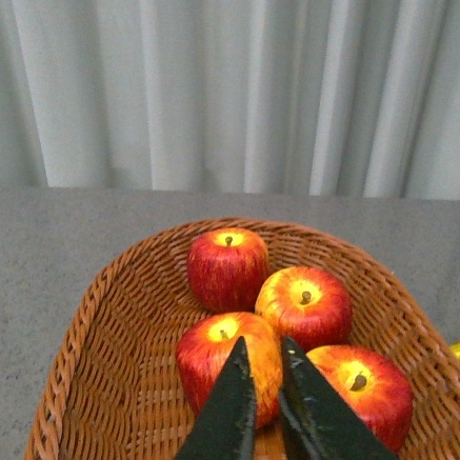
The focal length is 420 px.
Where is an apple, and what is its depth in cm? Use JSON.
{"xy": [228, 258], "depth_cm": 32.7}
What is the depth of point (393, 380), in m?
0.228
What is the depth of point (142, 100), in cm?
59.0
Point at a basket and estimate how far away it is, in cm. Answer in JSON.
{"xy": [114, 420], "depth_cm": 26.4}
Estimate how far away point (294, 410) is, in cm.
8.4
